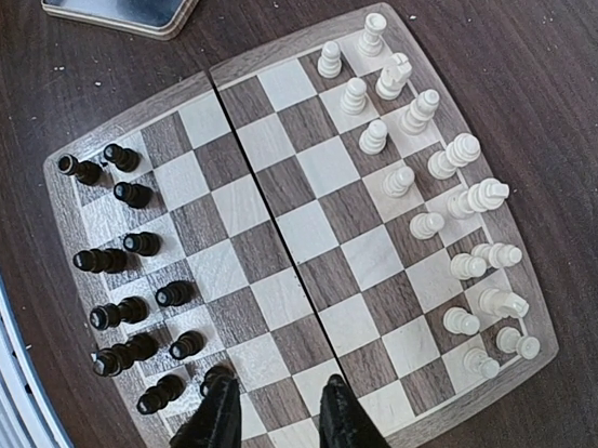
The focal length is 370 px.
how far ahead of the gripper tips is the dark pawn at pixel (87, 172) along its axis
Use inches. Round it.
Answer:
It's 6 inches.
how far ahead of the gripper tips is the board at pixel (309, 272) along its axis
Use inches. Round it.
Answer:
It's 4 inches.
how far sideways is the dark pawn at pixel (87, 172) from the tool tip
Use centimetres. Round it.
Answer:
13 centimetres to the left, approximately.
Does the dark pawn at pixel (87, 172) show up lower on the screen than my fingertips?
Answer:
No.
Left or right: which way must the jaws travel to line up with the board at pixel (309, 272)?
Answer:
Right for the board at pixel (309, 272).
